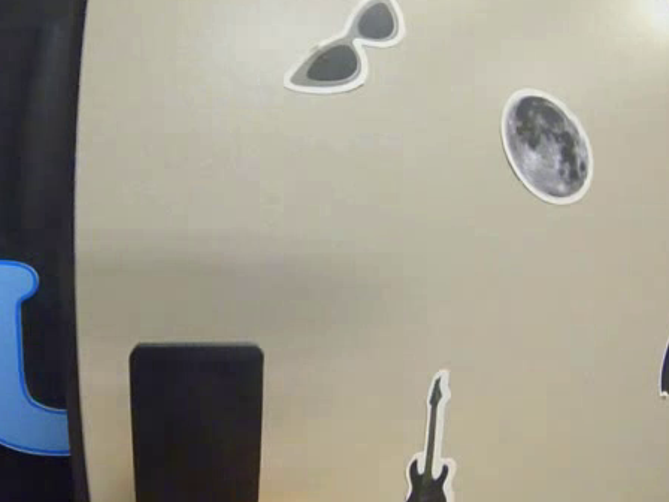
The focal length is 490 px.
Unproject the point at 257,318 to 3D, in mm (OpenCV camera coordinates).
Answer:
(-22, 23, 140)

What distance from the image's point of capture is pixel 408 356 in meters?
0.151

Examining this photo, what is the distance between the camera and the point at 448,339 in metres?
0.155

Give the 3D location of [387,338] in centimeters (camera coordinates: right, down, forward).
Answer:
(1.7, 3.0, 14.9)

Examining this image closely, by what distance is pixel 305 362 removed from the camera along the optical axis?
14.3 cm

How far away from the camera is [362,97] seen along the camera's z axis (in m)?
0.154

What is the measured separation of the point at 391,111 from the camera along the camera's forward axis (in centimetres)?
15.6

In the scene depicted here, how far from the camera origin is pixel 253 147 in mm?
144

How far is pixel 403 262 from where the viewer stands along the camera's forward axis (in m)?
0.152

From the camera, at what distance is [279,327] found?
0.465 ft
